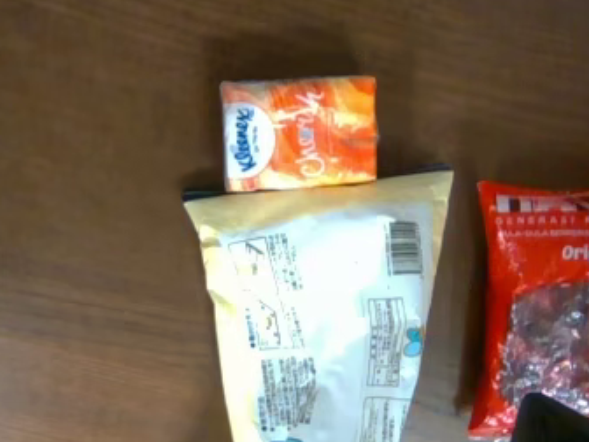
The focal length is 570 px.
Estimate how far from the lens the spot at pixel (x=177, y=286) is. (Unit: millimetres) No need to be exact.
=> 309
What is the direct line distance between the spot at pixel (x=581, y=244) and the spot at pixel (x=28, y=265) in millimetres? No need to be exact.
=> 284
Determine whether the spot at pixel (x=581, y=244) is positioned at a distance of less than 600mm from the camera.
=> Yes
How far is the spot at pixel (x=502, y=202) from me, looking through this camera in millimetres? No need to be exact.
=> 295
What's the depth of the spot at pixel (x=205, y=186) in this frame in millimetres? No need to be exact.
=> 302
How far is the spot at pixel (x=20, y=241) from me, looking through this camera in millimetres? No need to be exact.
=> 296
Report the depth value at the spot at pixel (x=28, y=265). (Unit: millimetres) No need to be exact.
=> 298
